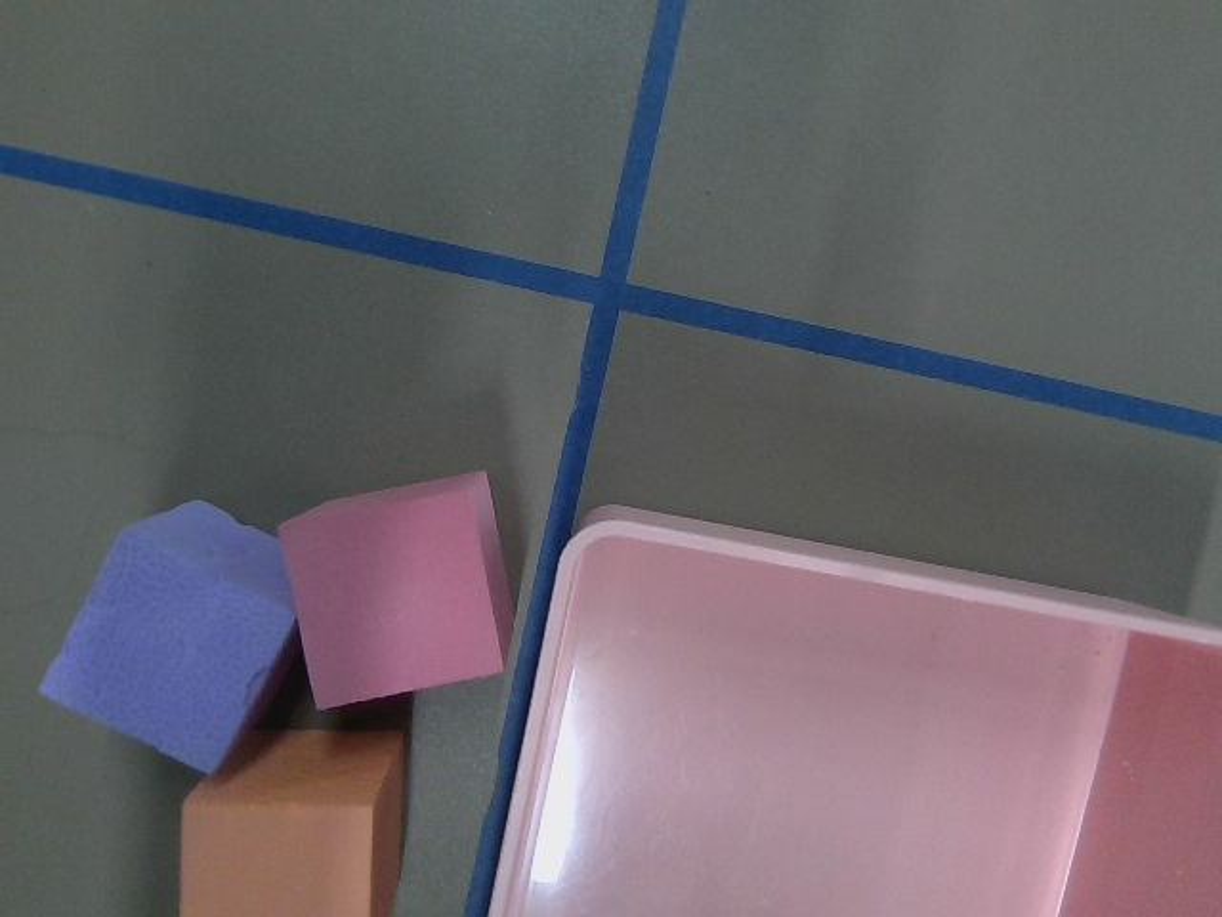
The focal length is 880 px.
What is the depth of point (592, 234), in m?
0.326
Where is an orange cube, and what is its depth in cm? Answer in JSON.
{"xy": [294, 830], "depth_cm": 27.5}
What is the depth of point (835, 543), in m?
0.342
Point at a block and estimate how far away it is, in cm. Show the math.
Location: (172, 658)
Endpoints: (131, 736), (240, 525)
Span in pixels = √((240 - 131)² + (736 - 525)²) = 237 px
Actual span ≈ 7.6 cm
Depth = focal length × actual span / span in pixels = 880 × 7.6 / 237 = 28.2 cm
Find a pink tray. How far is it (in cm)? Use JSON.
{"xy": [778, 726], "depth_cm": 34.5}
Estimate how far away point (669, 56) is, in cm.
32.1
